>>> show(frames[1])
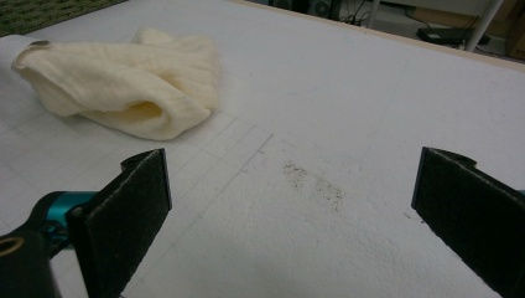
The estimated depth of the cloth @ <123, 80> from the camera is 19.8 cm.
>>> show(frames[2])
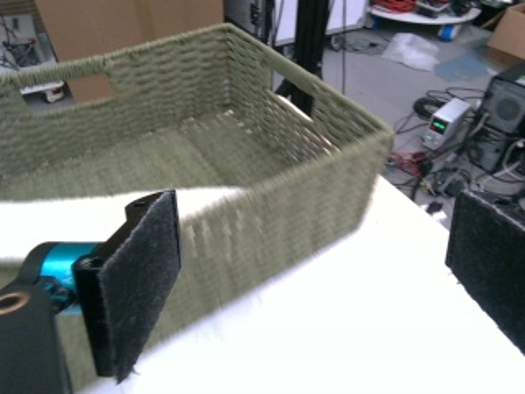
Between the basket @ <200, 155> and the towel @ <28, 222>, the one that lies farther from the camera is the basket.
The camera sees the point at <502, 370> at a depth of 25.9 cm.
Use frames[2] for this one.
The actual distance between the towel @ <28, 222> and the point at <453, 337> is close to 38.8 cm.
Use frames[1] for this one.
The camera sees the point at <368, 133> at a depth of 23.7 cm.
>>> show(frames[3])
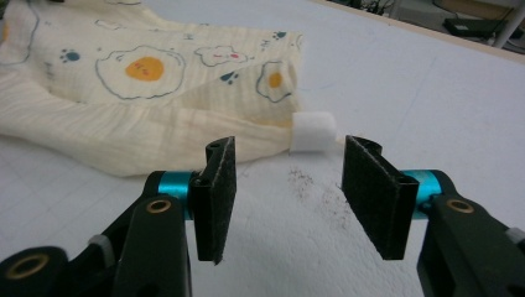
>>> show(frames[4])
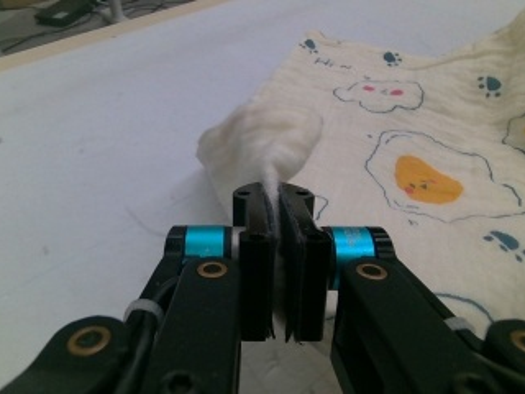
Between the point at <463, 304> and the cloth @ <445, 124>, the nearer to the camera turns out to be the point at <463, 304>.
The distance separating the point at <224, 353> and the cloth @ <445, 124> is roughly 22.4 cm.
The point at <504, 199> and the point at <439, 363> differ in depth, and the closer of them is the point at <439, 363>.
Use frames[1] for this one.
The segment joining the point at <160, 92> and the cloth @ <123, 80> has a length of 2.8 cm.
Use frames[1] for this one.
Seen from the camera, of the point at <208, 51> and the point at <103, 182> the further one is the point at <208, 51>.
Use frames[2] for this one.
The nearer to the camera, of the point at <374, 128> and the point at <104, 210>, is the point at <374, 128>.
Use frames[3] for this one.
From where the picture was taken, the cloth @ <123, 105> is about 20.0 cm away.
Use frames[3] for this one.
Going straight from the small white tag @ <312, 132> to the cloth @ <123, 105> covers 14.1 cm.
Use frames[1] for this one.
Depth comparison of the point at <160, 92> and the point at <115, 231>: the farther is the point at <160, 92>.
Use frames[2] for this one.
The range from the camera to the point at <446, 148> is 143.7 cm.
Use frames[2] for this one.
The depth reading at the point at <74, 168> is 40.7 cm.
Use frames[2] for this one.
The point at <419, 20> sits 222.1 cm from the camera.
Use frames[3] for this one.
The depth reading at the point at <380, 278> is 14.5 cm.
